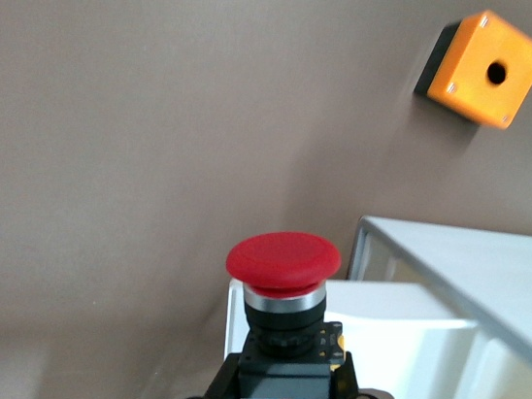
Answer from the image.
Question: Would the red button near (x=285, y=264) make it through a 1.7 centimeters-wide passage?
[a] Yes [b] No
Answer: b

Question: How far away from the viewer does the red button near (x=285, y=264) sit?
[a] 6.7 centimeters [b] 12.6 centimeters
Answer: b

